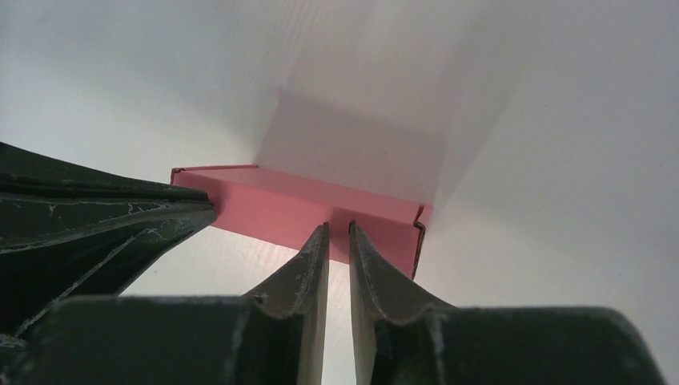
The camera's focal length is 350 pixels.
Subtracting the depth of the surface at (248, 188) from that of the surface at (345, 334) gives 3.2 in.
The camera is separated from the surface at (576, 277) by 7.9 in.
The range from the camera to the surface at (386, 42) is 8.5 in.
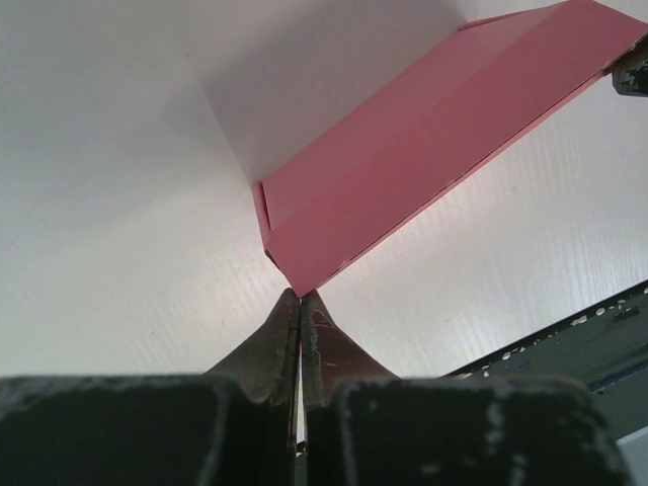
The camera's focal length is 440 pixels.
Subtracting the depth of the surface at (301, 201) from that of the surface at (490, 298) gives 4.7 in.
The camera is separated from the surface at (551, 335) by 11.3 in.
The range from the camera to the surface at (116, 268) is 8.6 in.
